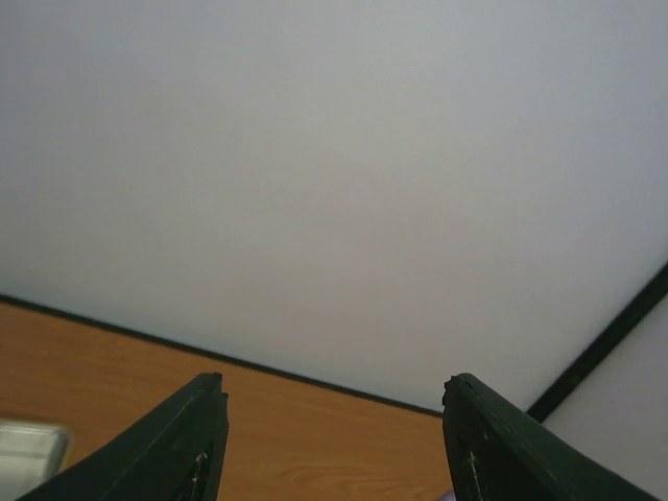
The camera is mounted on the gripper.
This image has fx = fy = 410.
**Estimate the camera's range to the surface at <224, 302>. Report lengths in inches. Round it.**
roughly 27 inches

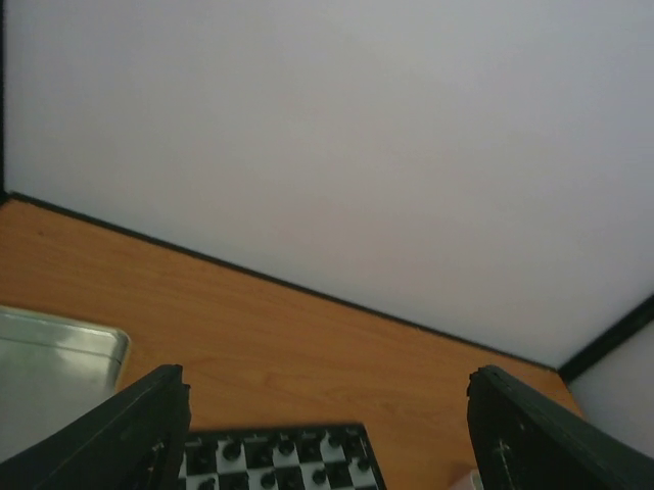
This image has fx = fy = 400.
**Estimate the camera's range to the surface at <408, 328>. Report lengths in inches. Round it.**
roughly 30 inches

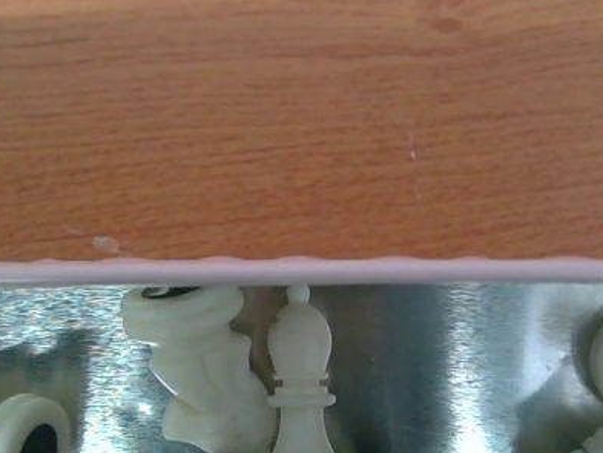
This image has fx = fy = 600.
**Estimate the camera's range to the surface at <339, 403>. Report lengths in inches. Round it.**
roughly 4 inches

